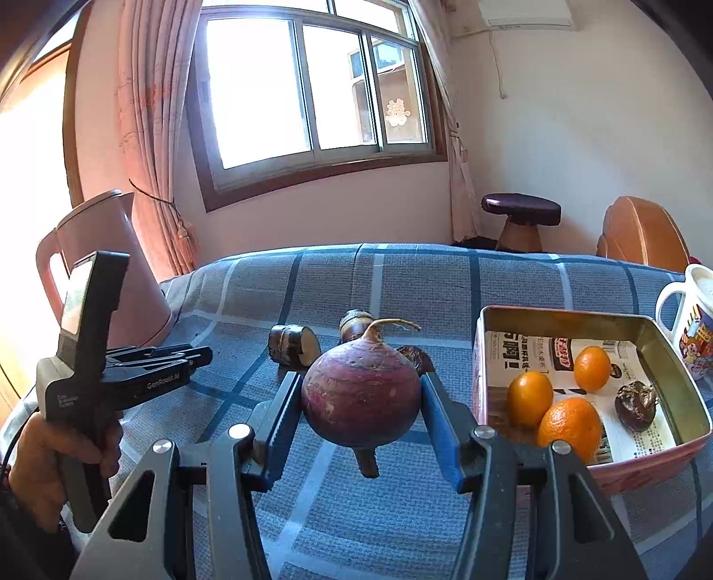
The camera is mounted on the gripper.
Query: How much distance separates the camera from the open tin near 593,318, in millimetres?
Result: about 182 millimetres
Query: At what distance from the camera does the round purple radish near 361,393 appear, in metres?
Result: about 0.093 metres
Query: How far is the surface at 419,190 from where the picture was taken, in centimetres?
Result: about 179.9 centimetres
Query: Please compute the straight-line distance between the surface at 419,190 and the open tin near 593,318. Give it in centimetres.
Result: about 183.7 centimetres
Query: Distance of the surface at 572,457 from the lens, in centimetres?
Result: about 5.5 centimetres
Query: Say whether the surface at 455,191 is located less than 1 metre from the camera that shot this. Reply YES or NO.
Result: NO
